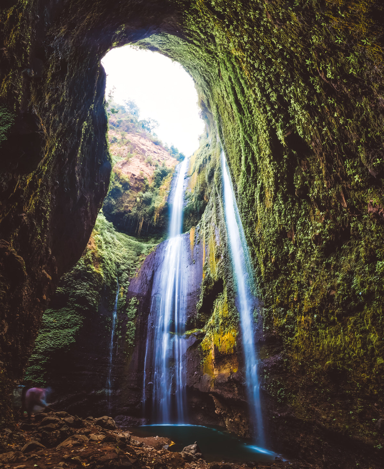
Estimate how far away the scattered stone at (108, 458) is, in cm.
348.4
